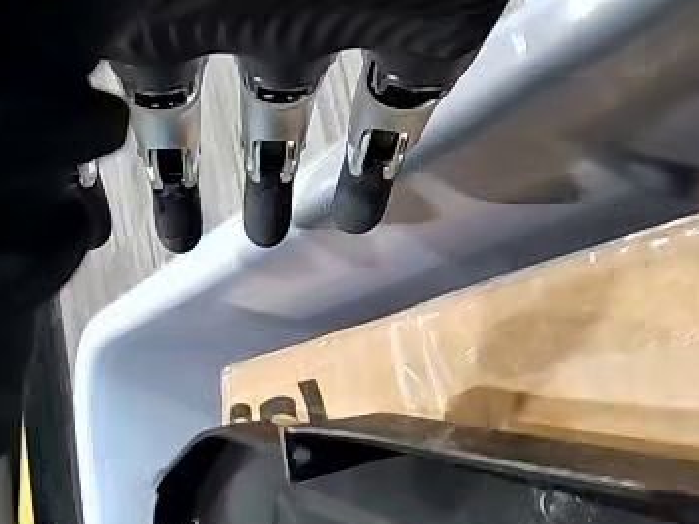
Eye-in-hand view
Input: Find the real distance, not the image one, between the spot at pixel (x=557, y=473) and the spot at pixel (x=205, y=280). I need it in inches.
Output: 5.5 in
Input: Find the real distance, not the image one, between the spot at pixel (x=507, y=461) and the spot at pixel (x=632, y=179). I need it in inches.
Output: 2.9 in
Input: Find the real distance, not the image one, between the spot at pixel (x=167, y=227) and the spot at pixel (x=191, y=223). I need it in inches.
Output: 0.3 in
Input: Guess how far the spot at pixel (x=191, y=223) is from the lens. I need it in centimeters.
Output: 17.0 cm
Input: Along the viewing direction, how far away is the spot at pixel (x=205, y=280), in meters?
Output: 0.234 m
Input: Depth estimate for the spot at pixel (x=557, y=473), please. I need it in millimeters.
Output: 143 mm
